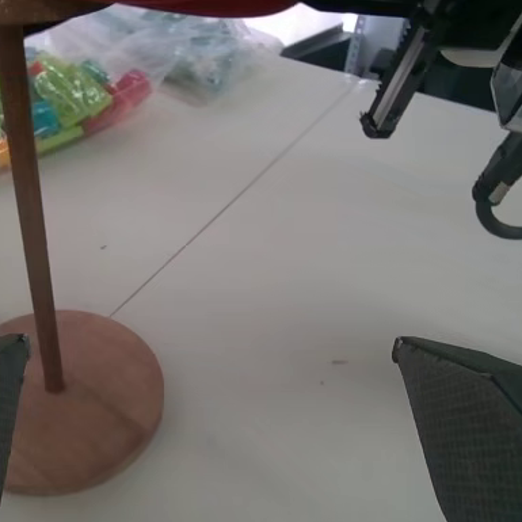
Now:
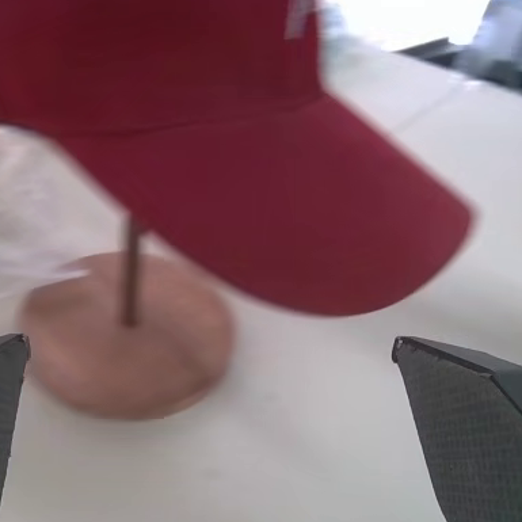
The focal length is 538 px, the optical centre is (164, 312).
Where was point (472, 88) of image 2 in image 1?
[363, 87]
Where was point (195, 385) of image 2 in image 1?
[130, 444]
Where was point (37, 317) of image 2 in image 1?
out of view
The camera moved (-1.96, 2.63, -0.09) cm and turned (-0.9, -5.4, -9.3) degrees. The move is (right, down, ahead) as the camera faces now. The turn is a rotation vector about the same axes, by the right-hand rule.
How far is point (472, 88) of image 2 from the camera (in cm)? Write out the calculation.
Same point in image 1: (363, 87)
Lens distortion: too large to triangulate
Depth ≈ 69.6 cm
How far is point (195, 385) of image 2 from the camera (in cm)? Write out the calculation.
Same point in image 1: (130, 444)
Lens distortion: small
With the camera's turn undone = (130, 444) rotated by (0.9, 5.4, 9.3) degrees = (161, 432)
Disparity in y = 432 - 385 = 47 px
Pixels from centre = 432 - 312 = 120 px
Depth = (focal length · move down - pixels from centre · move ahead) / disparity = (538 · 2.63 - 120 · (-0.09)) / 47 = (1414.94 - (-10.8)) / 47 = 1425.74 / 47 = 30.3 cm
